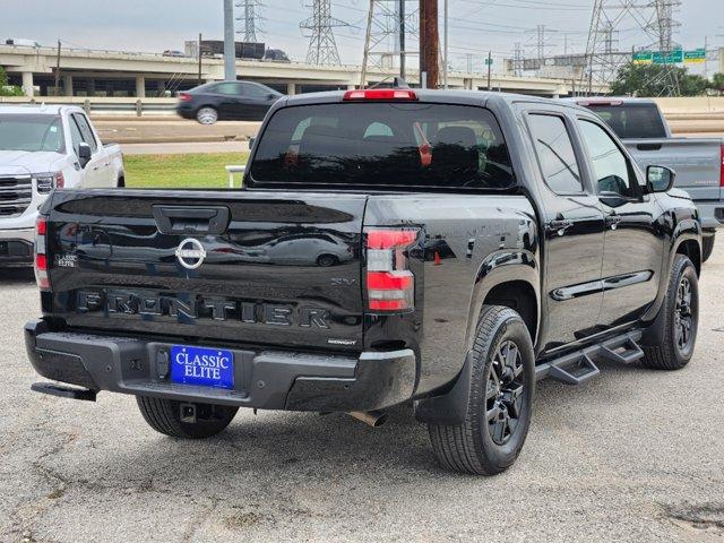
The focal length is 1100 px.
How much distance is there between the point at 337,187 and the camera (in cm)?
621

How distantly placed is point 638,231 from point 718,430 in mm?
1479

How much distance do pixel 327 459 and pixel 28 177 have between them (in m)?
8.10

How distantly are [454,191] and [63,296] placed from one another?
7.00ft

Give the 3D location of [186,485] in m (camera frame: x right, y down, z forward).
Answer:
(-0.84, 1.03, 5.27)

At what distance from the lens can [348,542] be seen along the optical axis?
14.8ft

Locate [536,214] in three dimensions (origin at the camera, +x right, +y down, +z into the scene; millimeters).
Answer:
(918, -300, 5793)

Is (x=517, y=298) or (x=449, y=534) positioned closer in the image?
(x=449, y=534)

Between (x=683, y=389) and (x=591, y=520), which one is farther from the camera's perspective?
(x=683, y=389)

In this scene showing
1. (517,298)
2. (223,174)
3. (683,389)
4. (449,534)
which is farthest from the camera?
(223,174)

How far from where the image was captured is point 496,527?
468 cm

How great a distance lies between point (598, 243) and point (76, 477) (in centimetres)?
327

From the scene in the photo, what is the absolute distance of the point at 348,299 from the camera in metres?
4.52

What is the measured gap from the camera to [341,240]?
4.51 m

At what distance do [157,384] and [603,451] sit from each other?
2.45 metres

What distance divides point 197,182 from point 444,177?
18829mm

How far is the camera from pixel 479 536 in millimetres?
4570

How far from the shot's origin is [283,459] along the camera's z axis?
5.69 m

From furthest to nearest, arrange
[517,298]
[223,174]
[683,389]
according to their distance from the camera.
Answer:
1. [223,174]
2. [683,389]
3. [517,298]

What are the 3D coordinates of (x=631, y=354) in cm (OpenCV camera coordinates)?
(178, 55, 727)

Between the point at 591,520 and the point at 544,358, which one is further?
the point at 544,358

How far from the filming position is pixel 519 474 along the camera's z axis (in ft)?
18.0

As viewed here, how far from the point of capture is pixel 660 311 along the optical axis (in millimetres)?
7758
